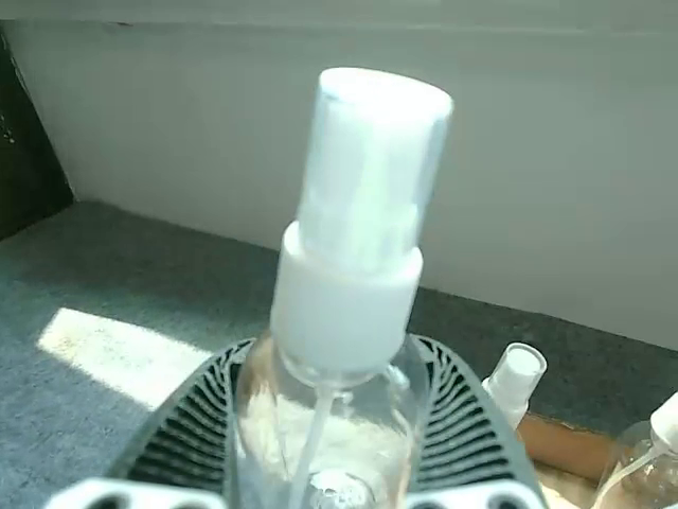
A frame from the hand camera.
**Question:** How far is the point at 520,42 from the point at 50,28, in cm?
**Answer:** 47.5 centimeters

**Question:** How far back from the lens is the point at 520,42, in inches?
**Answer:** 12.2 inches

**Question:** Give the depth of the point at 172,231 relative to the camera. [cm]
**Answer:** 57.7 centimeters

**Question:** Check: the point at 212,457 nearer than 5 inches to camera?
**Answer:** Yes

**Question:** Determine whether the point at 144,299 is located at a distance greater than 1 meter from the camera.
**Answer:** No

